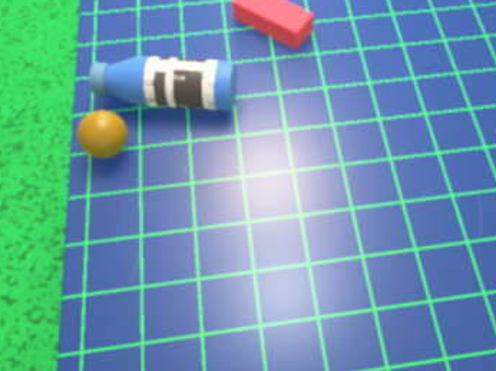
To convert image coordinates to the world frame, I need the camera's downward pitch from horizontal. About 60°.
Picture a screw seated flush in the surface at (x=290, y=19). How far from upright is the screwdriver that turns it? About 1°.
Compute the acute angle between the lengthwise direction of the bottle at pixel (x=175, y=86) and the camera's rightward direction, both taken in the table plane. About 6°.
